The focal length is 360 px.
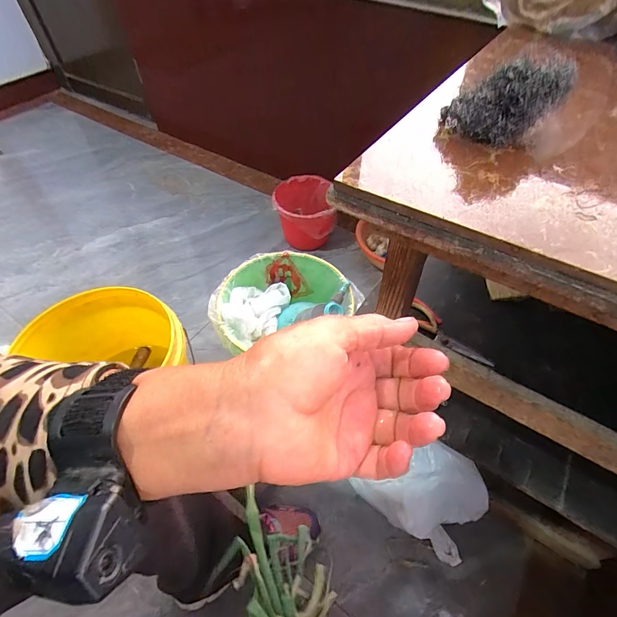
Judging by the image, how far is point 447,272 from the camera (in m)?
0.637

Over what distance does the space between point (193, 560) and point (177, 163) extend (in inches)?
53.53

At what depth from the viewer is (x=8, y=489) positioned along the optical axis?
0.178 meters

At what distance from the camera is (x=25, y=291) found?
0.992 meters

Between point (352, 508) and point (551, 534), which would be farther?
point (352, 508)

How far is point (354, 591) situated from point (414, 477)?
0.240m

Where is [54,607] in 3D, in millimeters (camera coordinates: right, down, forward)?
(-398, 468, 558)

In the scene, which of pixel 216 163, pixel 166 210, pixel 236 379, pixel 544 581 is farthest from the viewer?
pixel 216 163

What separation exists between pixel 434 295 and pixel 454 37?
66.8 centimetres

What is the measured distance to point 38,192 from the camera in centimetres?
138.3

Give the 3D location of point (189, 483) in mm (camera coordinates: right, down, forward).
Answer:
(-57, 84, 171)

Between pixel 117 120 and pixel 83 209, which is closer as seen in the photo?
pixel 83 209

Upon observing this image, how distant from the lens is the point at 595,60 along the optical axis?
405mm

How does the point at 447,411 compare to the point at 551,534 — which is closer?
the point at 447,411

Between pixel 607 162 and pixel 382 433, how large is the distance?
268 mm

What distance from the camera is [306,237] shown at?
1.027 m

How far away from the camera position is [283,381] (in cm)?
16.4

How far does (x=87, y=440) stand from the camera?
167mm

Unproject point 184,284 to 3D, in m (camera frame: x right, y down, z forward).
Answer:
(-0.347, -0.068, 0.998)

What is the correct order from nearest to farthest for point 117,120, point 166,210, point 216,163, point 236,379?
point 236,379
point 166,210
point 216,163
point 117,120

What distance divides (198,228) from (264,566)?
980mm

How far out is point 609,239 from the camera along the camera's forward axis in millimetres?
219

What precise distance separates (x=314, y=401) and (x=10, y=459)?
153mm
